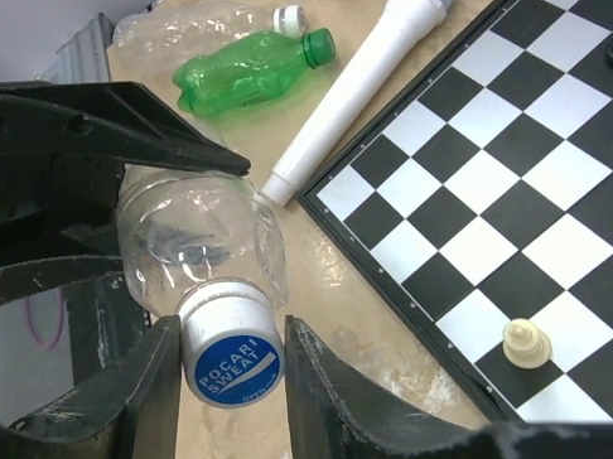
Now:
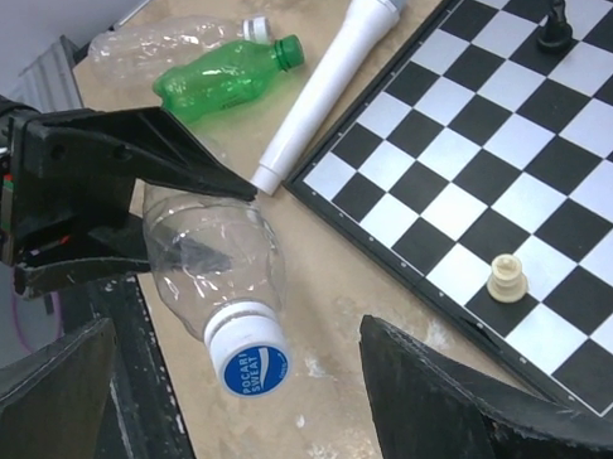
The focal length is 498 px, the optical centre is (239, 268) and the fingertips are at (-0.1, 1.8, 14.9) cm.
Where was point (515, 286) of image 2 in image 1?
[531, 355]
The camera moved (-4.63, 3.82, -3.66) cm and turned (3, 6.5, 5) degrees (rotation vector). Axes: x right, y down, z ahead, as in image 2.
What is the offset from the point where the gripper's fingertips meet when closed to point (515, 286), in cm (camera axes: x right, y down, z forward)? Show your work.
In image 1: (531, 355)
Lens distortion: small
Corrected for the turn = (531, 355) rotated by (-3, -6.5, -5) degrees = (469, 354)
Parallax in y = 354 - 286 = 68 px
Pixels from centre = 354 - 268 = 86 px
Depth = (focal length × move down - pixels from centre × move ahead) / parallax = (498 × 3.82 - 86 × (-3.66)) / 68 = (1902.36 - (-314.76)) / 68 = 2217.12 / 68 = 32.6 cm
Right of the camera = (x - centre x) × depth / focal length = (515 - 239) × 32.6 / 498 = 18.1 cm
Down from the camera = (y - centre y) × depth / focal length = (286 - 268) × 32.6 / 498 = 1.2 cm
Offset = (right, down, depth) - fingertips = (18.1, 1.2, 32.6) - (-0.1, 1.8, 14.9) = (18.2, -0.6, 17.7) cm
Is that point where the fingertips would close? no
